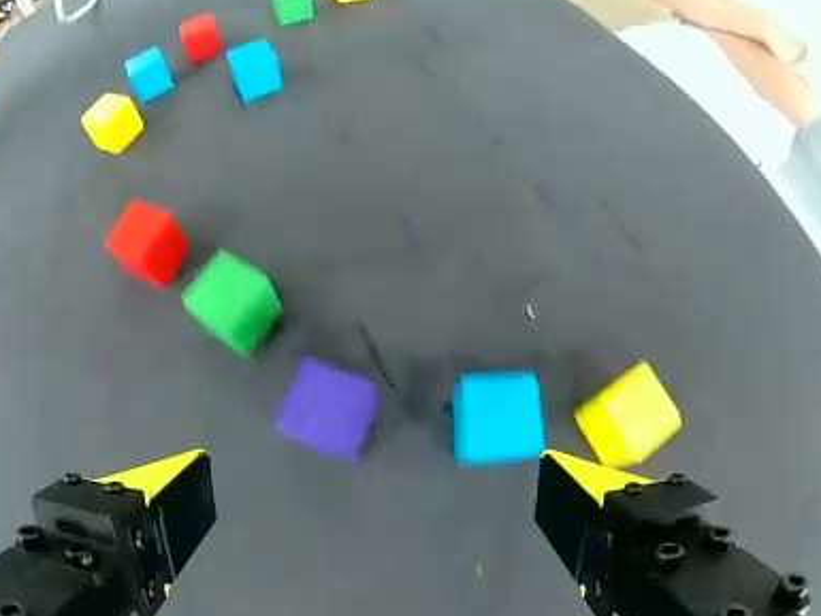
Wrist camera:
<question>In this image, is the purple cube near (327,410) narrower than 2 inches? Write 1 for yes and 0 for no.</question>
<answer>1</answer>
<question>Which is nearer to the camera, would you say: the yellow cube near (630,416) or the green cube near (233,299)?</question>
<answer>the yellow cube</answer>
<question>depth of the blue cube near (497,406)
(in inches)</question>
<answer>6.4 inches</answer>
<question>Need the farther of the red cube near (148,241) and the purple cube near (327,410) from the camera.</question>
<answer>the red cube</answer>
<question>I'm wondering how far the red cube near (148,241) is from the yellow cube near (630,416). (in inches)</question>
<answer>9.1 inches</answer>
